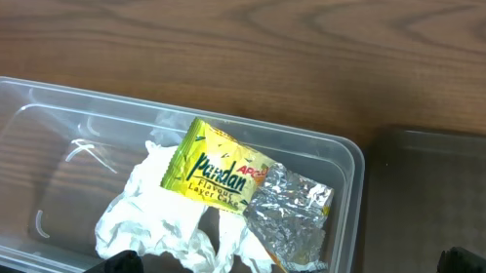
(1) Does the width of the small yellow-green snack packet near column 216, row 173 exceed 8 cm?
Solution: Nope.
